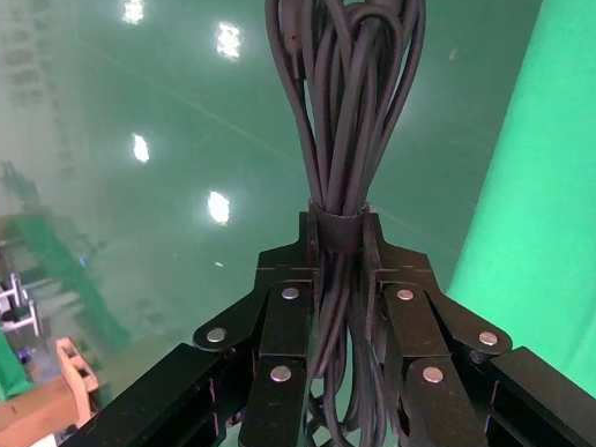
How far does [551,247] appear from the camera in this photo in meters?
0.399

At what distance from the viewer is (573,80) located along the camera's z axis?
0.350 m

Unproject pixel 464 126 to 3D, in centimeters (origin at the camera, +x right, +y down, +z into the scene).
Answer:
(14.2, -8.2, 42.2)

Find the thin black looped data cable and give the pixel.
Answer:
(348,111)

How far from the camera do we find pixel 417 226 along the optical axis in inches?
19.28

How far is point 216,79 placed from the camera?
2.195 feet

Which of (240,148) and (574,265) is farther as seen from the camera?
(240,148)

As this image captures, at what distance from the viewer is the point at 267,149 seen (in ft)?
2.089

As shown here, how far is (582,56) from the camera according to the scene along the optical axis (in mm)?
341

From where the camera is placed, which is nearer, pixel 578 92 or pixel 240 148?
pixel 578 92

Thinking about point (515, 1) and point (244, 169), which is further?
point (244, 169)

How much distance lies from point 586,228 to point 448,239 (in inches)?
4.82

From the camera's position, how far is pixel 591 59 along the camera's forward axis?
0.338 meters

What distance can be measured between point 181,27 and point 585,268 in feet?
1.888

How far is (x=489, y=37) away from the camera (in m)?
0.384

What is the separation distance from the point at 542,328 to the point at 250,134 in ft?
1.348

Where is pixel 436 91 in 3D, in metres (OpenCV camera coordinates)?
(0.120, -0.114, 0.431)

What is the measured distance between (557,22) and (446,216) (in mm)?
184
